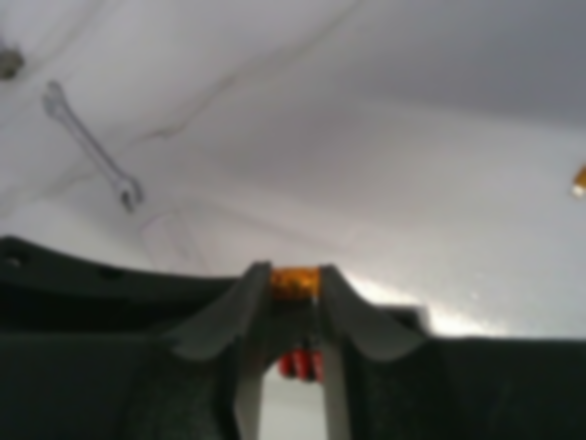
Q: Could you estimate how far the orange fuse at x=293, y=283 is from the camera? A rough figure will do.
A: 141mm
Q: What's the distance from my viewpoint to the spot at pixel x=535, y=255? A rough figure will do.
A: 194mm
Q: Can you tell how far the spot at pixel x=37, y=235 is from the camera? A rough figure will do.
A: 529mm
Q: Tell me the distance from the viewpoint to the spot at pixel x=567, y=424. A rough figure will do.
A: 29mm
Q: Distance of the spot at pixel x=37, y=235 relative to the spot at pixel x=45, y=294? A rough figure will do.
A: 465mm
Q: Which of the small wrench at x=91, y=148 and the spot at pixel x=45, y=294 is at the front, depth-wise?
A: the spot at pixel x=45, y=294
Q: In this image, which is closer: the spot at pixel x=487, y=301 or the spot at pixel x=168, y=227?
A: the spot at pixel x=487, y=301
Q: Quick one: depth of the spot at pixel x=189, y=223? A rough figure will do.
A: 339mm
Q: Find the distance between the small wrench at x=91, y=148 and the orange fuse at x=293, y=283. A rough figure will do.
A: 336mm
